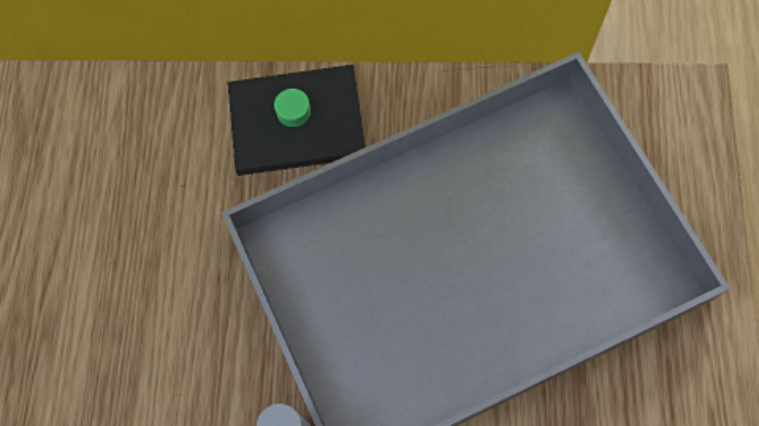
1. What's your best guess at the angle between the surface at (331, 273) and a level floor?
0 degrees
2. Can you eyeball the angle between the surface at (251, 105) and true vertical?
90 degrees
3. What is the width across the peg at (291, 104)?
0.022 m
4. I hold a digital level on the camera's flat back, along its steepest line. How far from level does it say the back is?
21 degrees
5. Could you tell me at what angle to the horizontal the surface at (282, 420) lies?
0 degrees
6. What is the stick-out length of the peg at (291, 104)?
0.010 m
